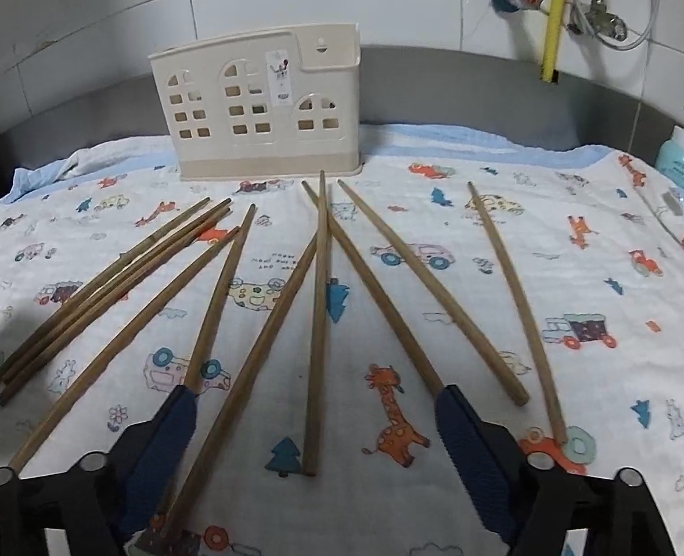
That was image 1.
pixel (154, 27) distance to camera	0.33 m.
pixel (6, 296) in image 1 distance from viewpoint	0.22 m.
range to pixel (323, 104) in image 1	0.29 m.
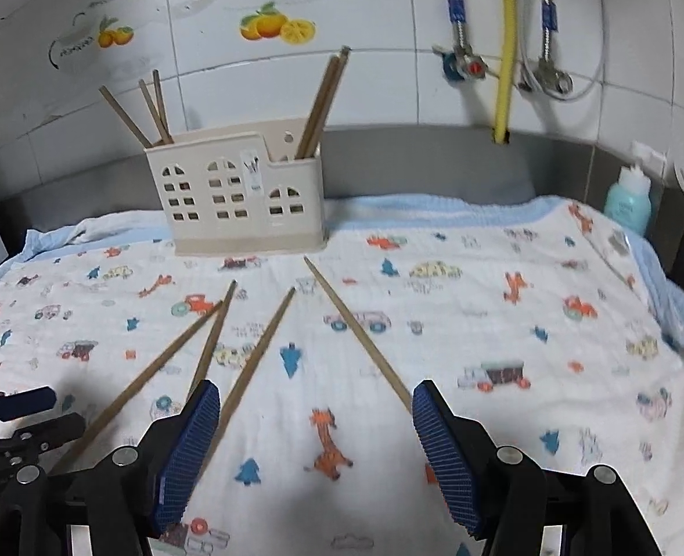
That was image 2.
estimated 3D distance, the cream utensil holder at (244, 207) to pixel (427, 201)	0.26 m.
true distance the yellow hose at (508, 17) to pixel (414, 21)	0.13 m.
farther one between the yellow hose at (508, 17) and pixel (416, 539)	The yellow hose at (508, 17).
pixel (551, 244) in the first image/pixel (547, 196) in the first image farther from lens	Pixel (547, 196) in the first image.
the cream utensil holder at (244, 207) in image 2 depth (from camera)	0.37 m.
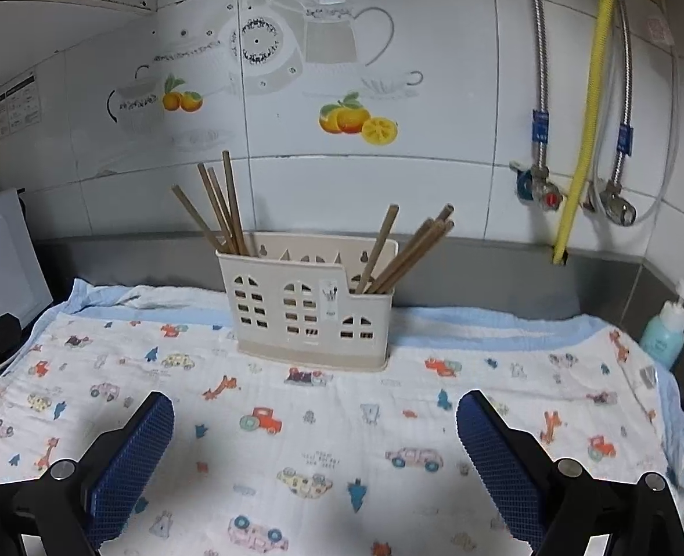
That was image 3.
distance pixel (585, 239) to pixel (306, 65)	0.47 m.
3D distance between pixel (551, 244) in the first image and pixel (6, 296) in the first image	0.48 m.
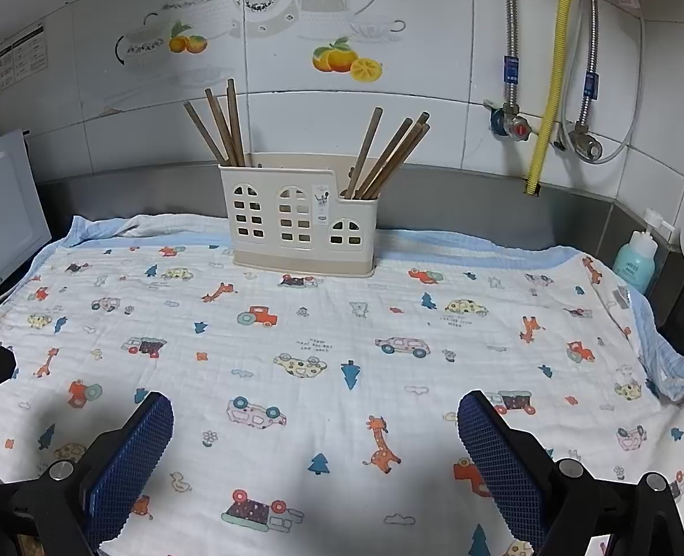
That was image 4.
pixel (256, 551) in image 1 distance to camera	0.11 m.
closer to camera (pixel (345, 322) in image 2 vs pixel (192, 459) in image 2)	Pixel (192, 459) in image 2.
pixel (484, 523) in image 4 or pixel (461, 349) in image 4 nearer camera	Pixel (484, 523) in image 4.
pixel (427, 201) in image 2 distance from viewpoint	0.50 m.
